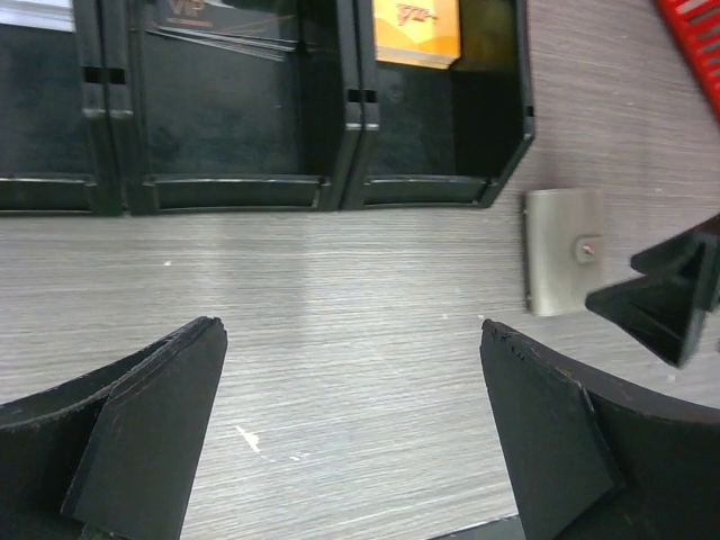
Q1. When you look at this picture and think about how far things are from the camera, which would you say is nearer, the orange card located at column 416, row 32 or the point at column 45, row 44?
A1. Of the orange card located at column 416, row 32 and the point at column 45, row 44, the one in front from the camera's view is the point at column 45, row 44.

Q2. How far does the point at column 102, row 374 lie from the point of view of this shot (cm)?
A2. Measured from the camera, the point at column 102, row 374 is 9.3 centimetres away.

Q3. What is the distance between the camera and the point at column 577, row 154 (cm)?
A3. From the lens, the point at column 577, row 154 is about 39.7 centimetres away.

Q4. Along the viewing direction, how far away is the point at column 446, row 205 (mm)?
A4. Measured from the camera, the point at column 446, row 205 is 309 millimetres away.

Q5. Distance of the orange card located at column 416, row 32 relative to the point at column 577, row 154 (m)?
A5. A straight line from the point at column 577, row 154 to the orange card located at column 416, row 32 would be 0.188 metres long.

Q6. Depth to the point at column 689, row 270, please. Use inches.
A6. In this image, the depth of the point at column 689, row 270 is roughly 10.1 inches.

